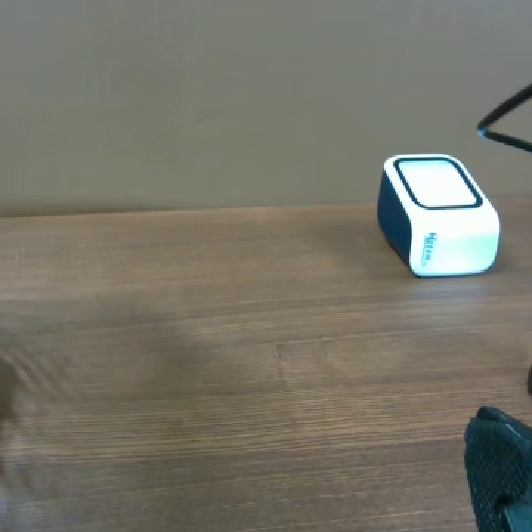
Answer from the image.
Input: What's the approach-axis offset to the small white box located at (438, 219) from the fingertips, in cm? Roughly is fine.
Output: 35 cm.
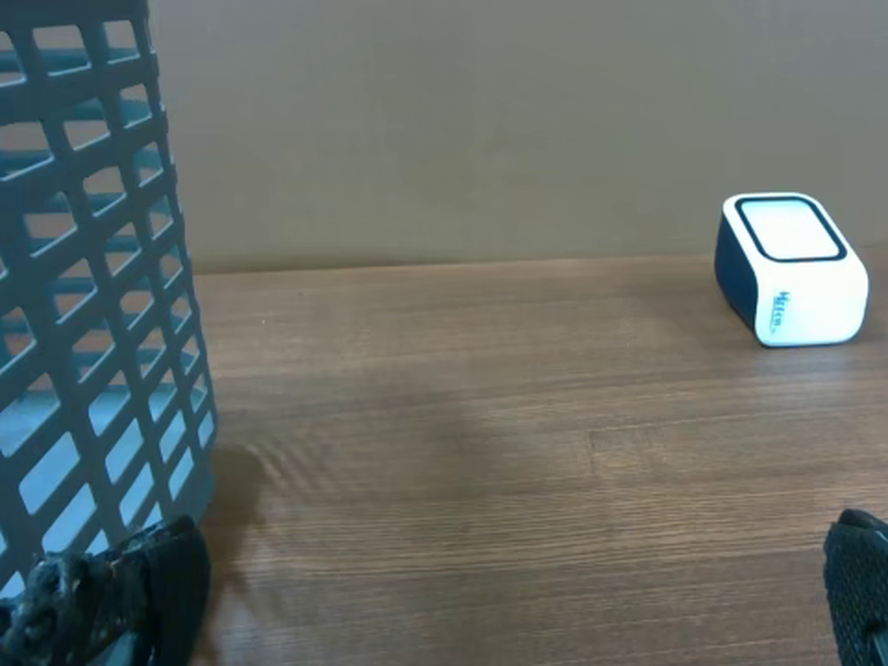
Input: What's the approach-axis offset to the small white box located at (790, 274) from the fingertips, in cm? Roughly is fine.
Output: 35 cm.
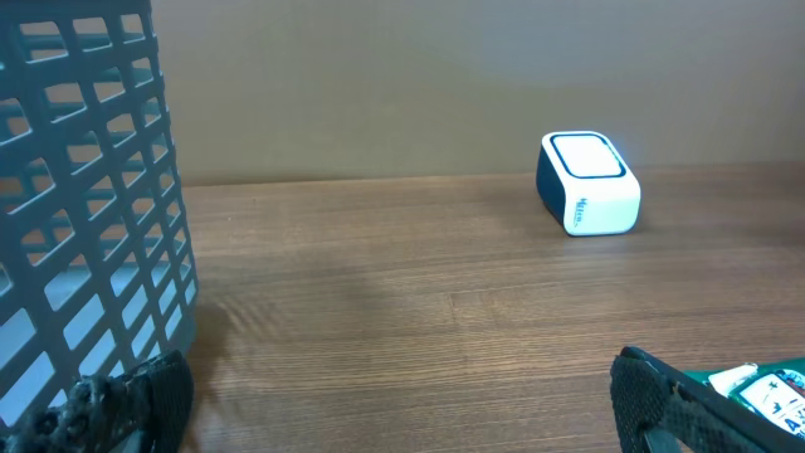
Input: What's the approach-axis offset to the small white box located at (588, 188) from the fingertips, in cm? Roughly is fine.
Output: 35 cm.
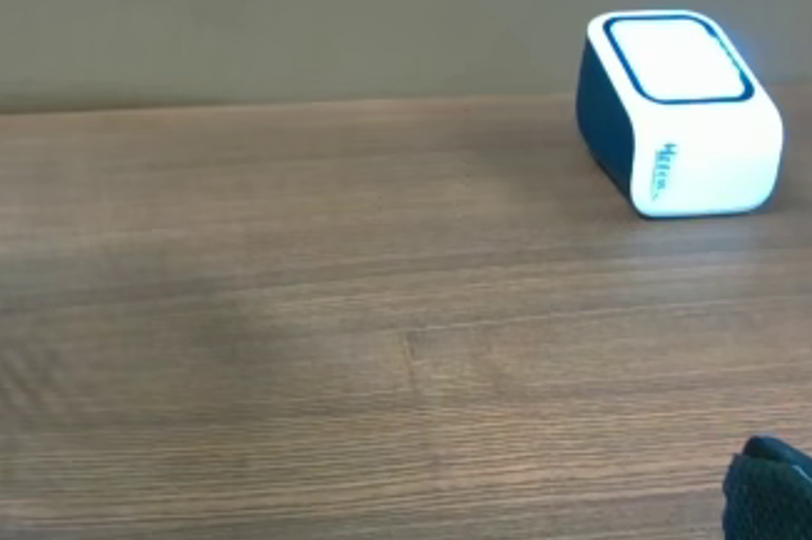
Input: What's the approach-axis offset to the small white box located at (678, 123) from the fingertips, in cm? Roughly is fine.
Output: 35 cm.
